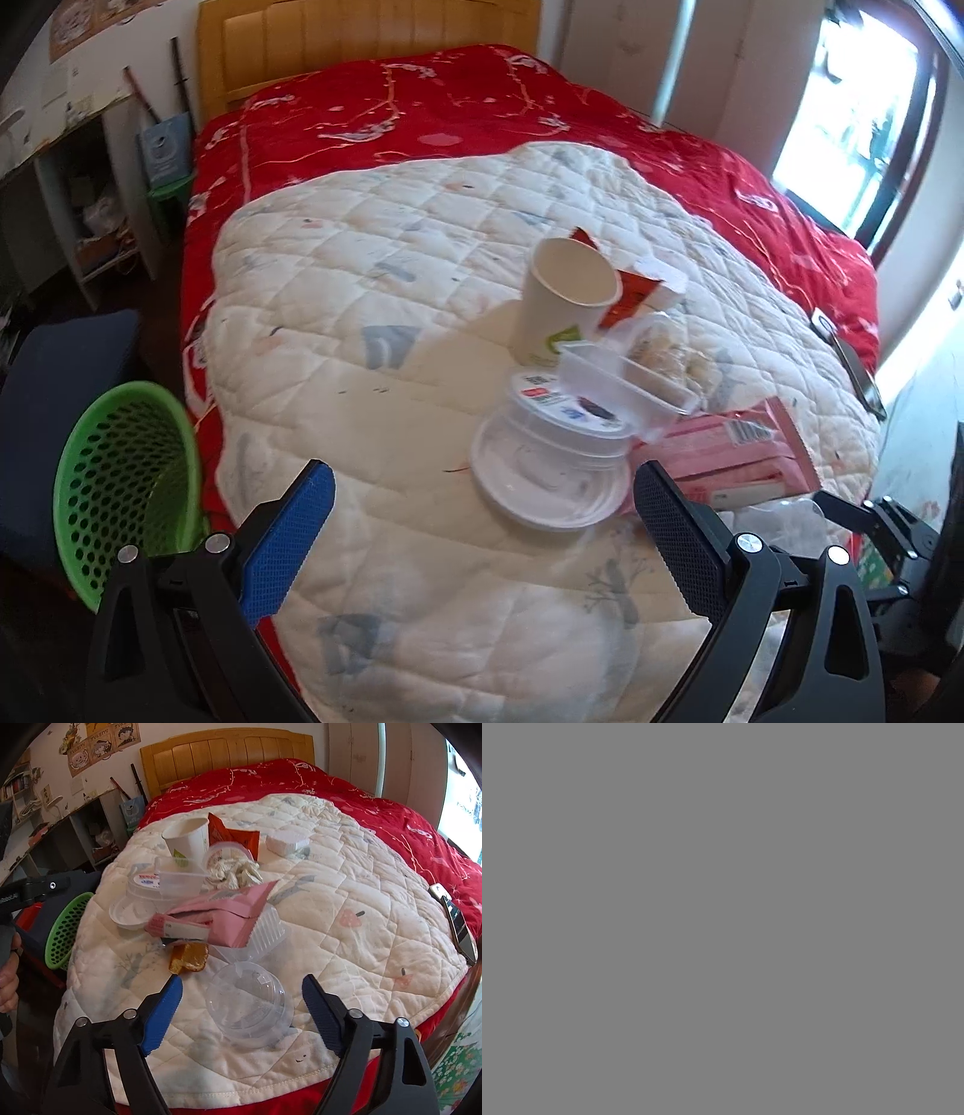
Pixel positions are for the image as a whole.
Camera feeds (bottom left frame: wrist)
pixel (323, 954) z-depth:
16 centimeters
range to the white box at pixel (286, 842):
27 centimeters
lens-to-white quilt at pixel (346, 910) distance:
18 centimeters
